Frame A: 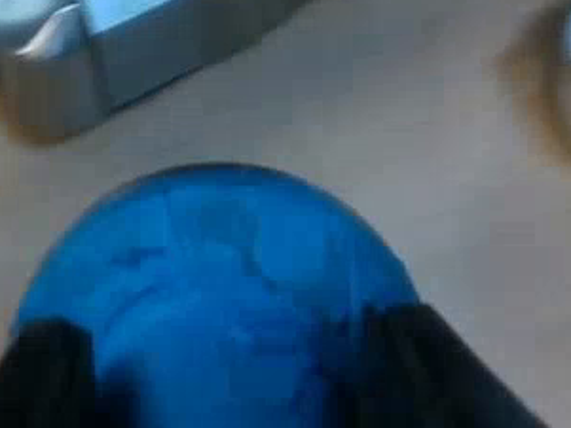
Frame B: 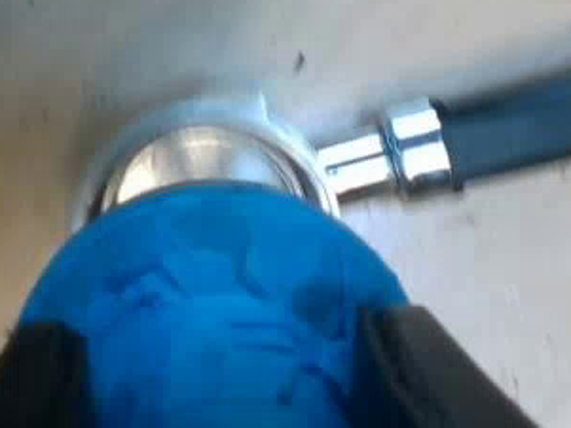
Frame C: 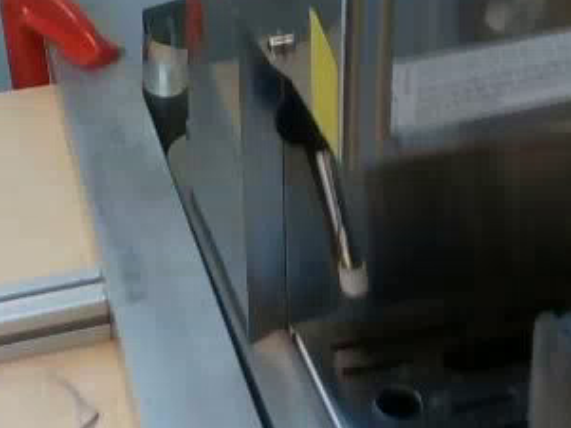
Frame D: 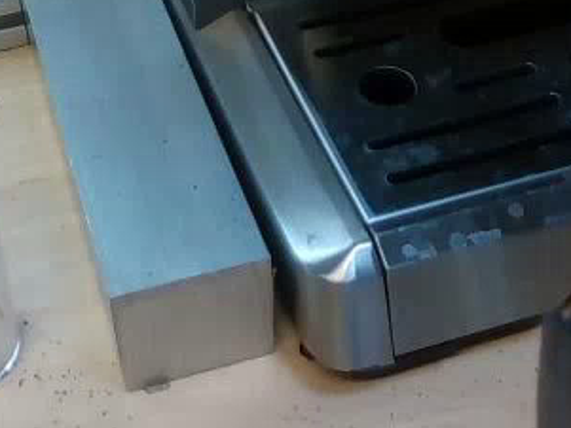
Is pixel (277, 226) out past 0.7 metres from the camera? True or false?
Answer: false
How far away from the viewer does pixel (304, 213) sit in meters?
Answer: 0.359 metres
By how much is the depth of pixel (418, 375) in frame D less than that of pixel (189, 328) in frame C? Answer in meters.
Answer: 0.168 metres
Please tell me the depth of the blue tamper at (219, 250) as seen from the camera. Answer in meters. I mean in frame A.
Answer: 0.121 metres
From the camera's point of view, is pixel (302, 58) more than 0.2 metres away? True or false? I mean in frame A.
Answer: true
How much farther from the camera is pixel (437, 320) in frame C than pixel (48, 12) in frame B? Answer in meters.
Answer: 0.263 metres
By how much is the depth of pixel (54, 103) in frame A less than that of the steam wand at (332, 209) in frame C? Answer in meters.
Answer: 0.200 metres
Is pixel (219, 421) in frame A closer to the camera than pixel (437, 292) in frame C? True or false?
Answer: true
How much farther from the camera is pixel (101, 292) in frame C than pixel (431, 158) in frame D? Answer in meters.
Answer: 0.233 metres
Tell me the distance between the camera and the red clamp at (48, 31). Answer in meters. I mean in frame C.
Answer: 0.758 metres
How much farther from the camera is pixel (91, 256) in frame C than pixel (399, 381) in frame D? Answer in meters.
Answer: 0.288 metres
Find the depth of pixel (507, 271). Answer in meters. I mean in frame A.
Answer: 0.343 metres
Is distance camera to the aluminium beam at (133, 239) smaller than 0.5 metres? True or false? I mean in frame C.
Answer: false
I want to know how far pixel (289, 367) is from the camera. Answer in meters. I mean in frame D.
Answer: 0.382 metres
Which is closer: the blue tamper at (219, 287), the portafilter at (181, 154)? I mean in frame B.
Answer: the blue tamper
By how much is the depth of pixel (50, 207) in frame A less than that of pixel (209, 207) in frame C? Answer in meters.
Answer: 0.266 metres
